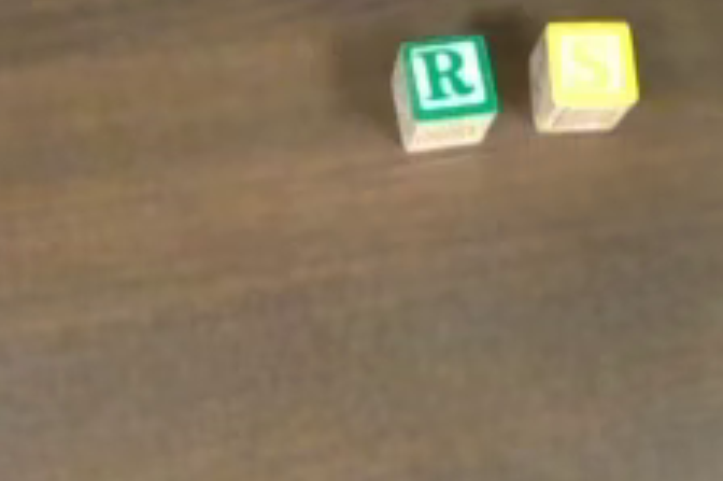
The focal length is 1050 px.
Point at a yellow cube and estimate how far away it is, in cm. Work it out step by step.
Pixel: (582, 59)
Edge pixels: (584, 24), (584, 130)
Span in pixels = 130 - 24 = 106 px
True span: about 3.8 cm
Depth = focal length * true span / span in pixels = 1050 * 3.8 / 106 = 37.6 cm
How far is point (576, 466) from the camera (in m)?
0.359
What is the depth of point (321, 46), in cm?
39.3
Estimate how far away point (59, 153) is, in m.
0.372
